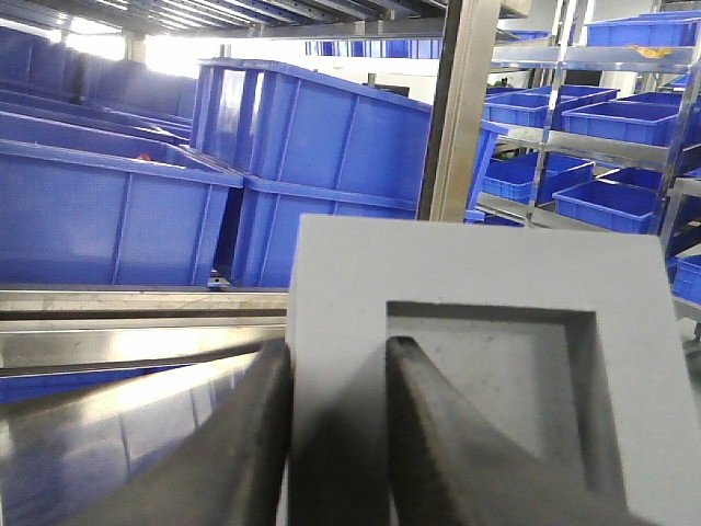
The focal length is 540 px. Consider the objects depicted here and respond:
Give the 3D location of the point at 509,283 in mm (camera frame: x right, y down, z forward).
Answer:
(43, 11, 134)

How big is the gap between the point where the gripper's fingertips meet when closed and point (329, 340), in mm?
8

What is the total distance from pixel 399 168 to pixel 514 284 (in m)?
0.757

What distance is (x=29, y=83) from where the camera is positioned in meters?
1.644

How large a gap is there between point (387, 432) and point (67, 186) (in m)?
0.610

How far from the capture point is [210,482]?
6.7 centimetres

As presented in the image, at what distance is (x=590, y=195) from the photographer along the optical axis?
2816 mm

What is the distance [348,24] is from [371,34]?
88 mm

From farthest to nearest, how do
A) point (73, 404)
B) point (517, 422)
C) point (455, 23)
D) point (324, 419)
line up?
point (455, 23)
point (73, 404)
point (517, 422)
point (324, 419)

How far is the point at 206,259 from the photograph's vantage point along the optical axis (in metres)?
0.747

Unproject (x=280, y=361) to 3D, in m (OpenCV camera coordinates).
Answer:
(-0.011, 0.023, 0.104)

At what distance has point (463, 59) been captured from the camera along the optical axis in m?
0.737

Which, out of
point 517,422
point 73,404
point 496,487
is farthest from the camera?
point 73,404

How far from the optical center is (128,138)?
939mm

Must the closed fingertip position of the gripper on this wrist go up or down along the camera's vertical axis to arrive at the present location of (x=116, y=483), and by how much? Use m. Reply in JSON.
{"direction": "down", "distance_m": 0.170}

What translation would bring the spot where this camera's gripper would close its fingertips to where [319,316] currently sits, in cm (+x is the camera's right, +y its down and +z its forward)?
(-0.4, -1.3, 0.2)

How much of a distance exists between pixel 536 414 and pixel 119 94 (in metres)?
1.933

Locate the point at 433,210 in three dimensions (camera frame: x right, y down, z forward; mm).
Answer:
(145, -43, 819)

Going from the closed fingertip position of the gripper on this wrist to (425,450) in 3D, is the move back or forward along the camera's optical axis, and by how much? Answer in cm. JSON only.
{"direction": "back", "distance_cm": 4.0}

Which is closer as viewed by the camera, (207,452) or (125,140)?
(207,452)

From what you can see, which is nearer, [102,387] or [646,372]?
[646,372]

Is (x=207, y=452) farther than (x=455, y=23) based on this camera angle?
No

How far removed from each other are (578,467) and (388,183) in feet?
2.489

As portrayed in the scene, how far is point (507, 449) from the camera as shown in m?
0.076

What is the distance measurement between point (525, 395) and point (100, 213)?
0.619m

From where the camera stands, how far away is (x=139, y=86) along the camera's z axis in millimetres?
1865

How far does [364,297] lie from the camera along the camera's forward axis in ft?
0.414
